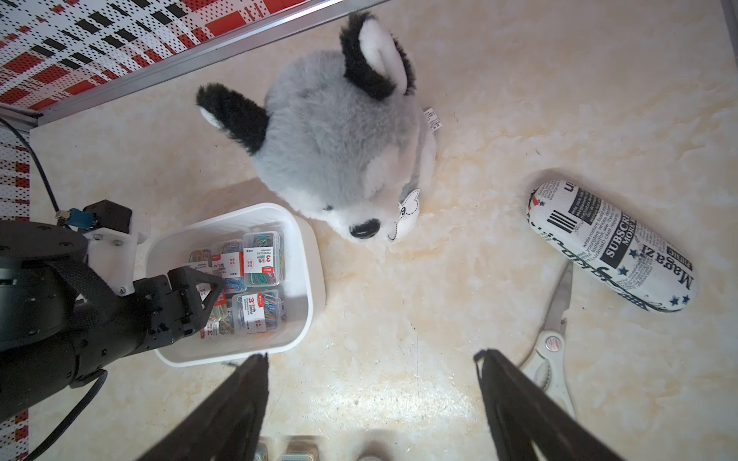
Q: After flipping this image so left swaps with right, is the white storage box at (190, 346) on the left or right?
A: right
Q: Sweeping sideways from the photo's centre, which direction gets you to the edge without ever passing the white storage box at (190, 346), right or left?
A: right
